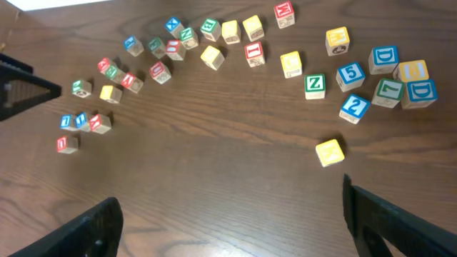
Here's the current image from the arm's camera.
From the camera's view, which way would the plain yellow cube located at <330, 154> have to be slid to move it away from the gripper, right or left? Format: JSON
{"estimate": "right"}
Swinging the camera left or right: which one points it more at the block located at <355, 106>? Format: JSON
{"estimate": "right"}
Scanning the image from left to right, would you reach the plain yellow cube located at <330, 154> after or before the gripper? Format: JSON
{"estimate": "after"}
